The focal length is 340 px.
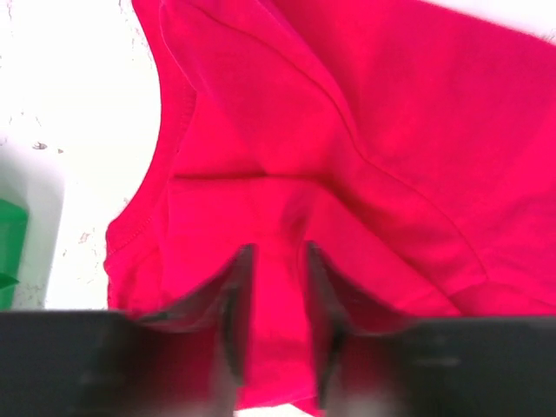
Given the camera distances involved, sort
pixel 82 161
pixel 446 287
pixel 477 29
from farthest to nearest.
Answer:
pixel 82 161, pixel 446 287, pixel 477 29

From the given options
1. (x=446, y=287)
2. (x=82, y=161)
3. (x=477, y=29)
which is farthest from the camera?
(x=82, y=161)

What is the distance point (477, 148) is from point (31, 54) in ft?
0.897

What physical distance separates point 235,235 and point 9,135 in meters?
0.179

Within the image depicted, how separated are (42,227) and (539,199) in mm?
315

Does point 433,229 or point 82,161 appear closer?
point 433,229

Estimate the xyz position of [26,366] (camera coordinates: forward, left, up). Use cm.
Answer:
(3.1, 2.4, -1.4)

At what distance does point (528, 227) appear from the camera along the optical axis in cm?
18.2

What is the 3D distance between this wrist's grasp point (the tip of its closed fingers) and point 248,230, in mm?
35

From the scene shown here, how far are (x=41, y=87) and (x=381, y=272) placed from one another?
9.40 inches

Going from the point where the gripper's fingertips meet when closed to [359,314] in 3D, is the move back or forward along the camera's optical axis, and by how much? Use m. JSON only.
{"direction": "back", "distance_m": 0.075}

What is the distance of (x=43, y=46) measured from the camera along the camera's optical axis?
212 mm

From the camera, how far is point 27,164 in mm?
232

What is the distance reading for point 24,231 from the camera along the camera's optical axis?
23.9 centimetres

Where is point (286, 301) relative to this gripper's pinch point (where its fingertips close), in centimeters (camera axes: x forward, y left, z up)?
(3.8, -0.4, -3.2)

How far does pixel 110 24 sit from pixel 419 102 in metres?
0.185

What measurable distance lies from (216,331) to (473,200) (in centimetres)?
17.0

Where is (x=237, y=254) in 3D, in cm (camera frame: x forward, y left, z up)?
(12.6, 1.7, -1.7)

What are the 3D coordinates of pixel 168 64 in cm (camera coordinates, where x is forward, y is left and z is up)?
(19.7, 6.6, 8.4)

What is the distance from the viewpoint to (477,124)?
0.177 meters

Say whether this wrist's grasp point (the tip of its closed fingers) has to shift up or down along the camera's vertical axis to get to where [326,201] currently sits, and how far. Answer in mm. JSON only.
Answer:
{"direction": "up", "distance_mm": 22}

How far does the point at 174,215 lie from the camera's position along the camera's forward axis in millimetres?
195

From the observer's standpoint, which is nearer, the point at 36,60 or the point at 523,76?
the point at 523,76

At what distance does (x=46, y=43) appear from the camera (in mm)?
211

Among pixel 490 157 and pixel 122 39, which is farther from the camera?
pixel 122 39

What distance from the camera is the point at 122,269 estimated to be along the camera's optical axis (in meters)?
0.232

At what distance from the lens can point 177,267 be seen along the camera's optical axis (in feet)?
0.656
